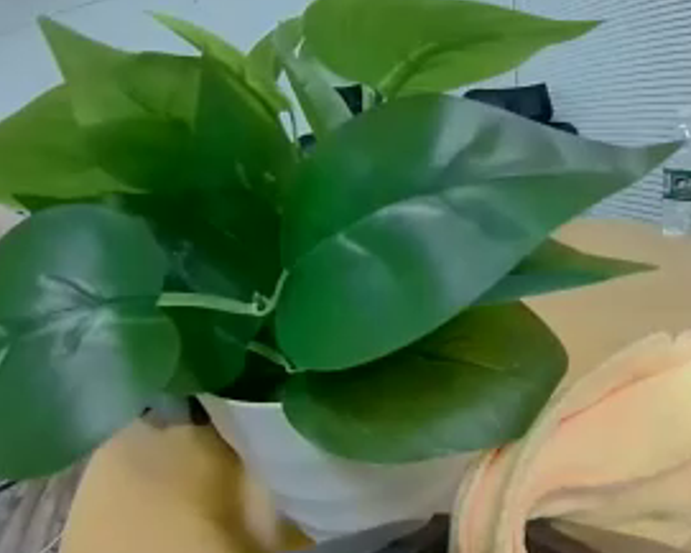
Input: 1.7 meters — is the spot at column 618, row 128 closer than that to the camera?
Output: Yes
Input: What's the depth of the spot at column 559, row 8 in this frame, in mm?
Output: Around 1062 millimeters
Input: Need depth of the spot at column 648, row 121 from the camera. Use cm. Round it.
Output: Around 81 centimeters
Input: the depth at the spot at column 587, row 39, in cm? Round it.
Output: Around 97 centimeters
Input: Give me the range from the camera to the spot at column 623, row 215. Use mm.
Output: Around 955 millimeters
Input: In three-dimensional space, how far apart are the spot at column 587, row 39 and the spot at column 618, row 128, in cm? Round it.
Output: Around 33 centimeters
